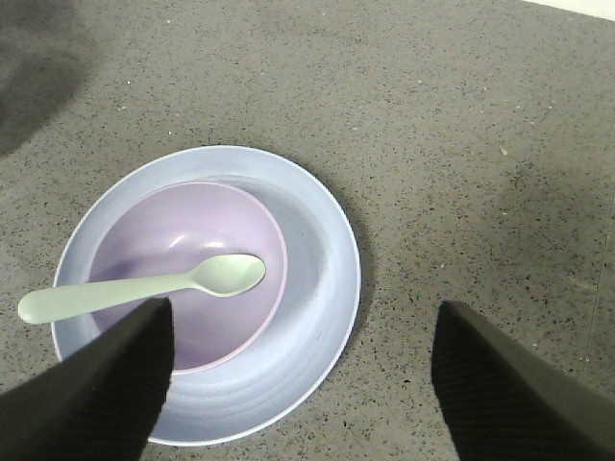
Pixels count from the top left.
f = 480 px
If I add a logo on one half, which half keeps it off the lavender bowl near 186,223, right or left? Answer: Right
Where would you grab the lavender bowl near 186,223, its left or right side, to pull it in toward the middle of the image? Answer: Right
